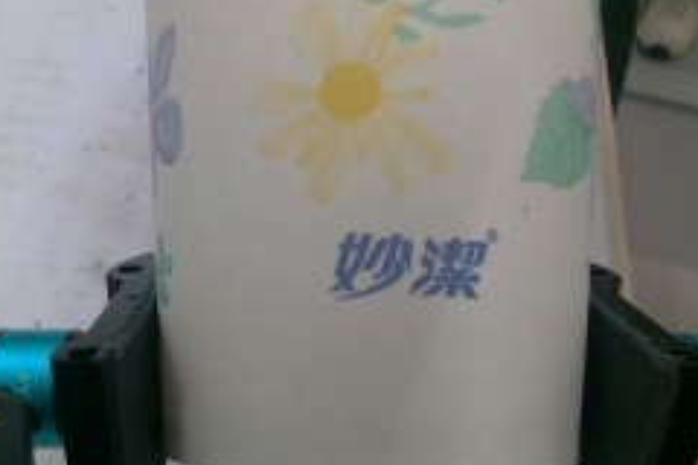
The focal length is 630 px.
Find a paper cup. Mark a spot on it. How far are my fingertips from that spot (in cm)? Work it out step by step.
Where the fingertips would meet: at (353, 331), depth ~ 11.4 cm
Paper cup: at (373, 65), depth ~ 5.7 cm
Ahead = object depth - fingertip depth = 5.7 - 11.4 = -5.7 cm
Right of the fingertips ~ -0.3 cm
Down from the fingertips ~ -2.8 cm
Total distance = sqrt(ahead**2 + right**2 + down**2) = sqrt((-5.7)**2 + (-0.3)**2 + (-2.8)**2) = 6.4 cm
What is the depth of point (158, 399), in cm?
7.2
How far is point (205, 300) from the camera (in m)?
0.063
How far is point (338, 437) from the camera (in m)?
0.058
